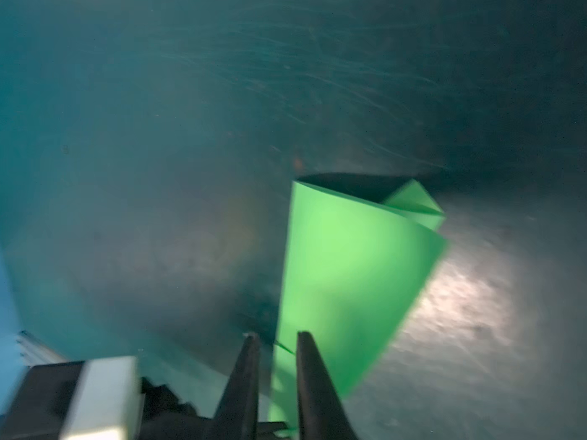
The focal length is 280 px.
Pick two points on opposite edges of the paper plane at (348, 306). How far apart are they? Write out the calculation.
Actual size ≈ 7.7 cm
Edges: (280, 299), (408, 313)
Apparent size = √((408 − 280)² + (313 − 299)²) = 129 px
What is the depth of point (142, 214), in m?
0.263
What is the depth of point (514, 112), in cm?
11.1
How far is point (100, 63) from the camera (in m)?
0.248
